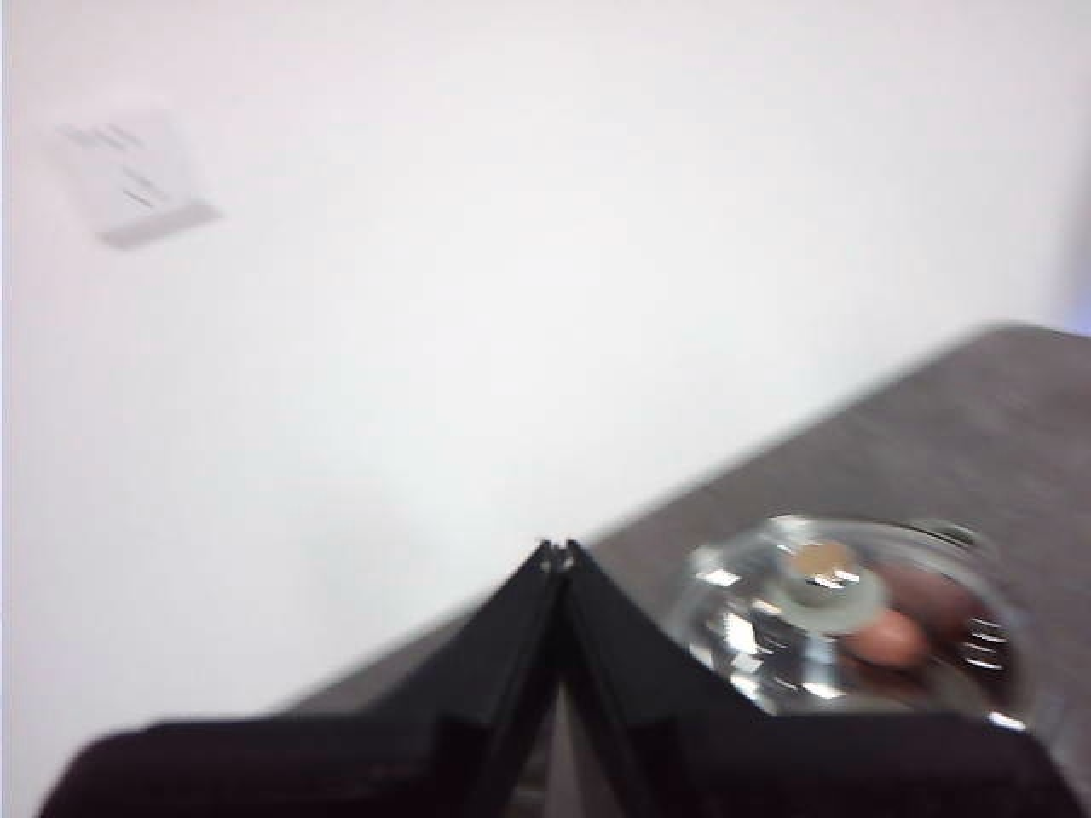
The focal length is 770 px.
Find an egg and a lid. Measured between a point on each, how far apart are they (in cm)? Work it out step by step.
Egg: pixel (892, 643), depth ≈ 55.9 cm
Lid: pixel (820, 614), depth ≈ 48.5 cm
Gap across the image ≈ 8.6 cm
Depth gap = 55.9 - 48.5 = 7.4 cm
Straight-line distance = sqrt(gap across the image^2 + depth gap^2) = sqrt(8.6^2 + 7.4^2) = 11.3 cm
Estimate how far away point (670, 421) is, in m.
0.92
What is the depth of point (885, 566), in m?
0.58
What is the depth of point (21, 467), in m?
0.63
